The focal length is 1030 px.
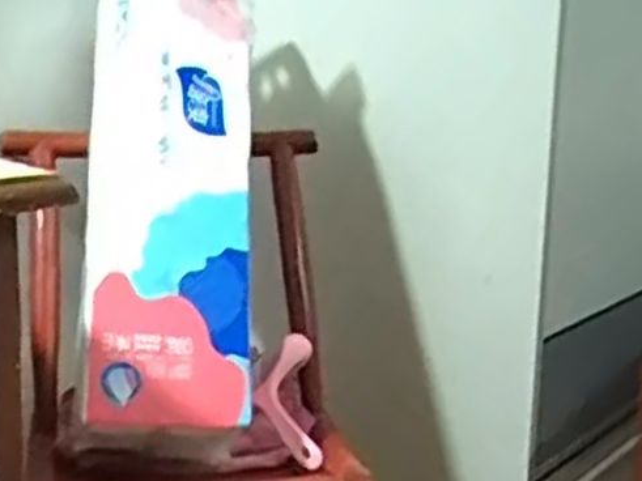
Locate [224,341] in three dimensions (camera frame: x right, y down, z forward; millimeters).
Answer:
(-103, 108, 1095)

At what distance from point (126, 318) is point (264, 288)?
0.257 meters

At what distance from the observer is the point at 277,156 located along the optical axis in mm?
1313

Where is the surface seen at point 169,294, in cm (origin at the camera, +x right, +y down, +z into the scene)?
(-16.1, 5.7, 108.8)

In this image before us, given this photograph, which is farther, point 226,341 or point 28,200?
point 226,341

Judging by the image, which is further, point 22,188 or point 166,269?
point 166,269

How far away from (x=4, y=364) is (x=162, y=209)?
13.15 inches

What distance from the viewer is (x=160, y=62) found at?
1.167 m

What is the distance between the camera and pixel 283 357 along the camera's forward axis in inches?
48.14

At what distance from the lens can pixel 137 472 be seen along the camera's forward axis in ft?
3.686

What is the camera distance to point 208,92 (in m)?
1.164

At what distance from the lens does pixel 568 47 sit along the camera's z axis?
3.865 ft

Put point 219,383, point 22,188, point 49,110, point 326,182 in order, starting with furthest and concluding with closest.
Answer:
point 326,182, point 49,110, point 219,383, point 22,188

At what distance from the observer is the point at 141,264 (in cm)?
109.1

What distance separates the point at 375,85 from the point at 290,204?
38.3 cm

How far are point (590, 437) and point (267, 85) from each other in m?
0.683

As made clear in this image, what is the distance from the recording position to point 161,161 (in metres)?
1.130

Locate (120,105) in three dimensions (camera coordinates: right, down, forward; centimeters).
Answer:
(-22.2, -15.0, 114.2)

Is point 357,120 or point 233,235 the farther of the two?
point 357,120

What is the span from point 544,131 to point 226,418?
51.0 cm

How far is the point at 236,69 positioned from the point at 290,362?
13.77 inches

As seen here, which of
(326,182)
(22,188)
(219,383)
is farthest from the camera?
(326,182)

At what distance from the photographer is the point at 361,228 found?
4.773 ft
